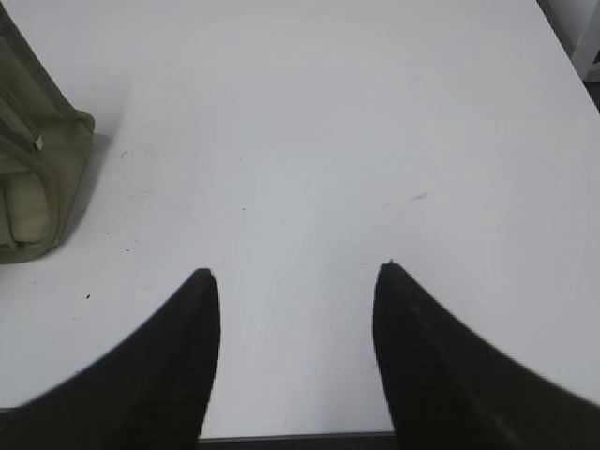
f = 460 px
The distance from the camera to the yellow bag seen at (37, 179) comes out to 388 millimetres.
The segment joining the point at (171, 16) and the yellow bag seen at (37, 179) has a length of 254 millimetres.
In this photo, of the point at (166, 44) and the point at (150, 246), the one closer to the camera is the point at (150, 246).
Out of the point at (171, 16) and the point at (207, 177), closest to the camera is the point at (207, 177).
The distance from the camera to the point at (399, 82) comes out to 456 millimetres.
